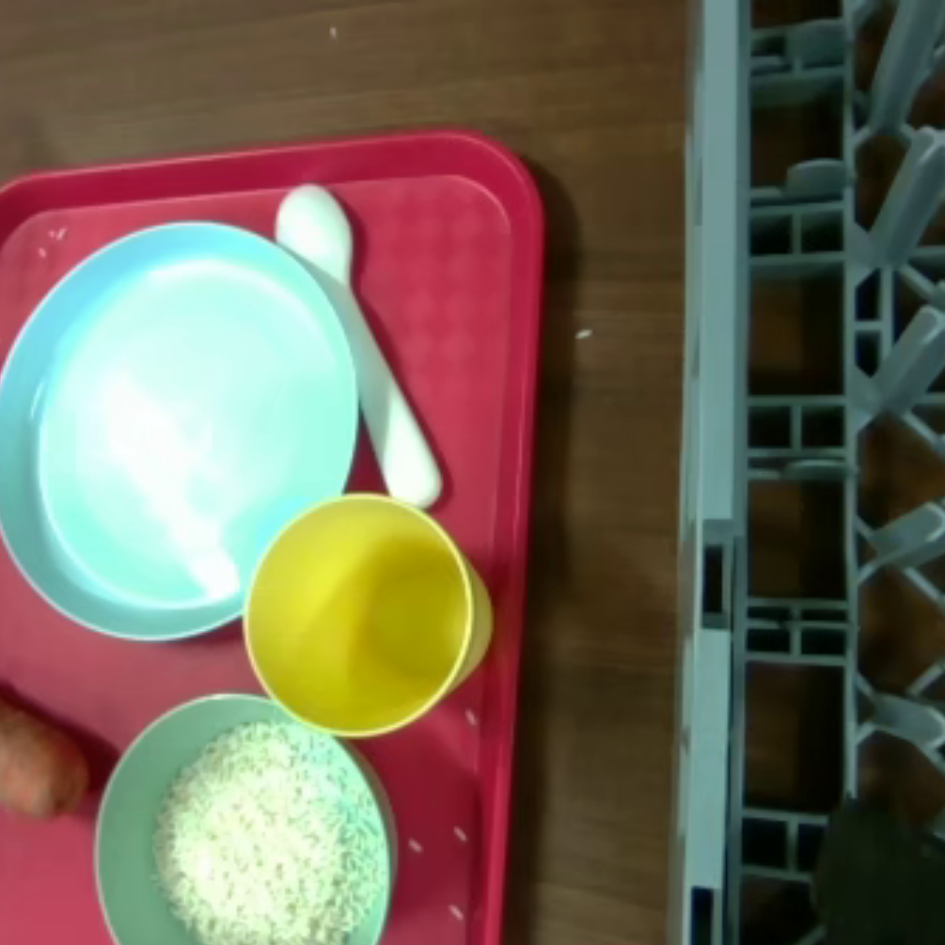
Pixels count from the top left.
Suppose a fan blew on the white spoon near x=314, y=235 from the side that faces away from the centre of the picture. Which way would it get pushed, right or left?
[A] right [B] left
[A]
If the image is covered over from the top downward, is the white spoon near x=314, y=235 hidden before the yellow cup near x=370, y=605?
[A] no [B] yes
[B]
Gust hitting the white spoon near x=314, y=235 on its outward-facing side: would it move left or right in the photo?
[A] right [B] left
[A]
